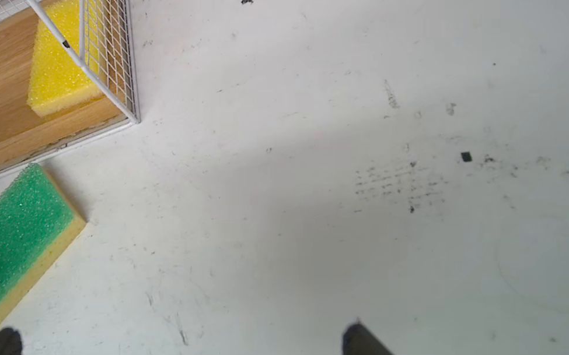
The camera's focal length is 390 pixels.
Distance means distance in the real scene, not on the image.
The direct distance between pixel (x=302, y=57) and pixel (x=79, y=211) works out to 20.3cm.
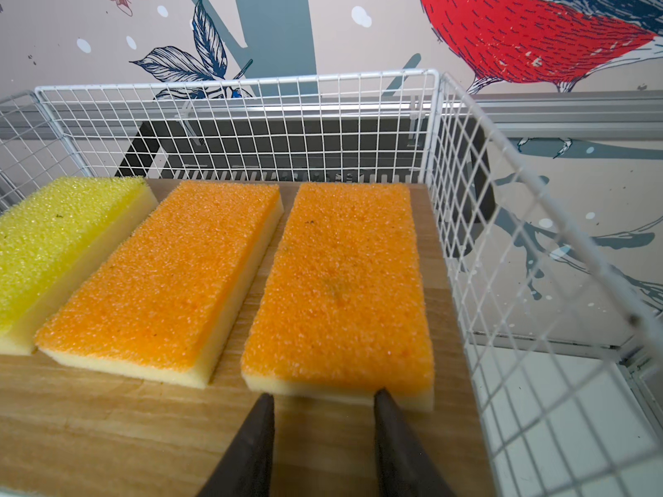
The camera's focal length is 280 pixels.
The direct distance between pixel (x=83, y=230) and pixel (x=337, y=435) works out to 16.7cm.
